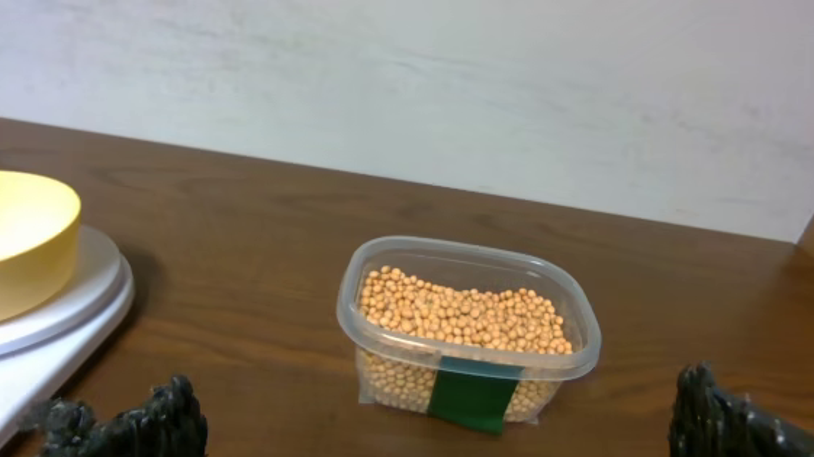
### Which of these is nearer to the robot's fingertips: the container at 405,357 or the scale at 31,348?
Between the container at 405,357 and the scale, the end effector is closest to the container.

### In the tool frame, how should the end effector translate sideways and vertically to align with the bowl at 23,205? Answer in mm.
Aligning the claw with the bowl at 23,205 in the gripper frame takes 267 mm left and 24 mm down.

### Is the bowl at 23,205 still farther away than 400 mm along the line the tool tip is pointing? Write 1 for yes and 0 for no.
0

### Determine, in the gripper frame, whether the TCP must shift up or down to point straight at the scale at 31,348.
To aim directly at the scale at 31,348, the end effector must shift, in its own frame, down.

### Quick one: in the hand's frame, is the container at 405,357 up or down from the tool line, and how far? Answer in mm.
The up/down move of the end effector in its own frame that lines it up with the container at 405,357 is 82 mm down.

